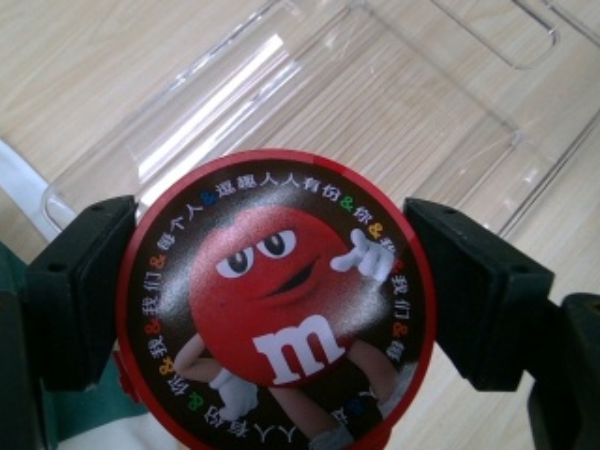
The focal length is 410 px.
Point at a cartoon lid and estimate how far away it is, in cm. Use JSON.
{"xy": [276, 297], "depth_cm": 7.1}
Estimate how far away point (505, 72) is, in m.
0.289
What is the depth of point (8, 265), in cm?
18.1
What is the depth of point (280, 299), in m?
0.071
